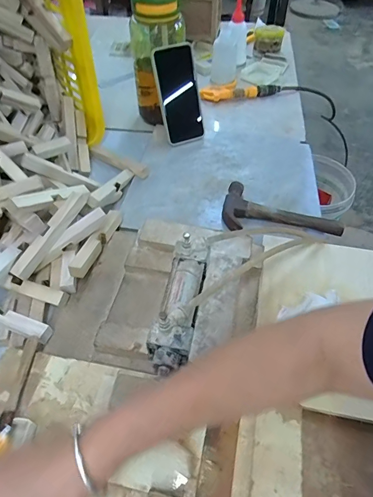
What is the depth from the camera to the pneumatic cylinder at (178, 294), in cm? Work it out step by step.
Edge pixels: (191, 236), (161, 376)
True size across the line of sight ~ 16.2 cm
Size in the image = sqrt((191 - 161)**2 + (376 - 236)**2) = 143 px
Focal length ~ 360 px
Distance = focal length * true size / size in the image = 360 * 16.2 / 143 = 40.8 cm
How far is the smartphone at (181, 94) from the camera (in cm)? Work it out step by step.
Edge pixels: (169, 45), (187, 142)
True size across the line of sight ~ 18.6 cm
Size in the image = sqrt((187 - 169)**2 + (142 - 45)**2) = 99 px
Distance = focal length * true size / size in the image = 360 * 18.6 / 99 = 67.6 cm
